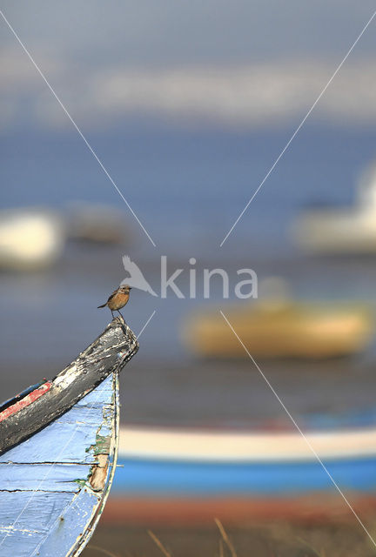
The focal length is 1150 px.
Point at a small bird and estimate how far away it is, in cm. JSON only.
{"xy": [117, 298], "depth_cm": 322.0}
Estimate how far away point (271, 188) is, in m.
3.514
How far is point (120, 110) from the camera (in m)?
3.544
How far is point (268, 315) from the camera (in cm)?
353.7
